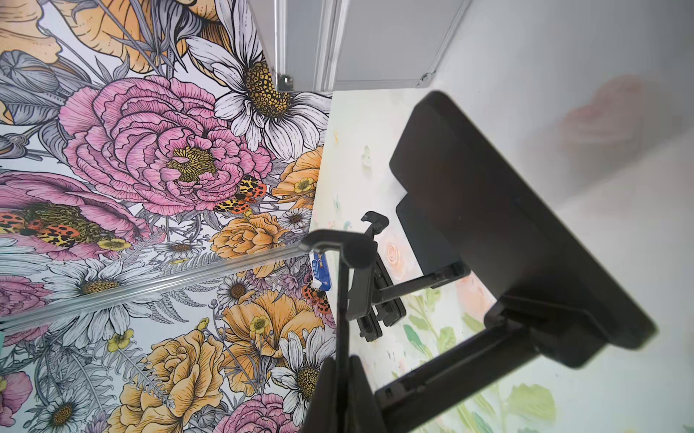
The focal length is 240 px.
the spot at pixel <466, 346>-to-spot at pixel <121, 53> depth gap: 0.254 m.
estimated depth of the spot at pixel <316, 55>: 0.192 m.
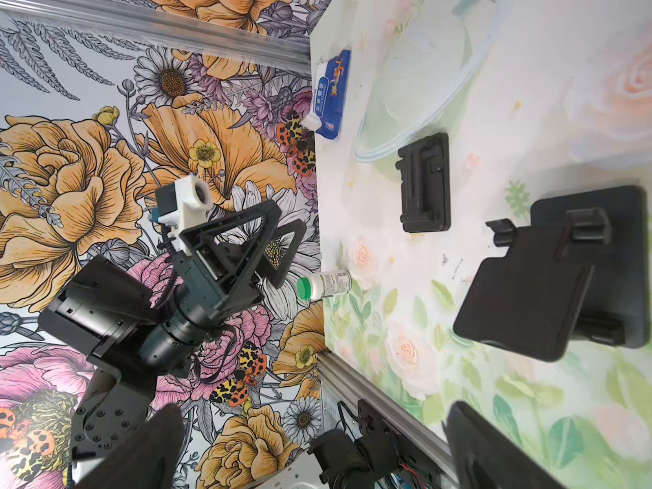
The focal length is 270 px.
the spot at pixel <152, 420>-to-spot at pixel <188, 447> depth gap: 0.542 m.
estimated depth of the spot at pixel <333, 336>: 0.657 m.
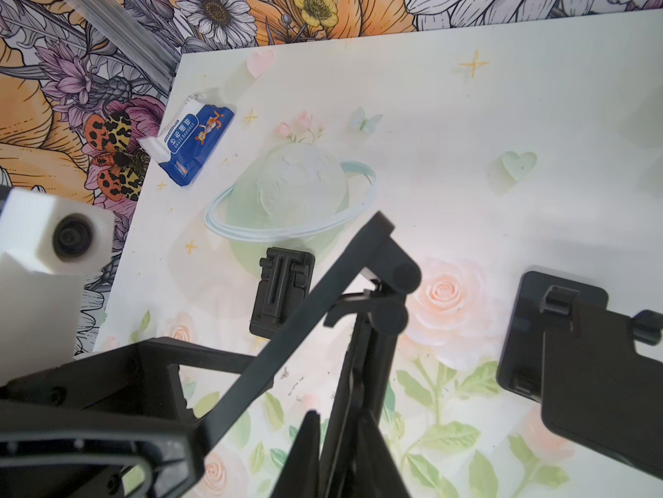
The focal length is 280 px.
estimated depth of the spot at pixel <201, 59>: 0.522 m.
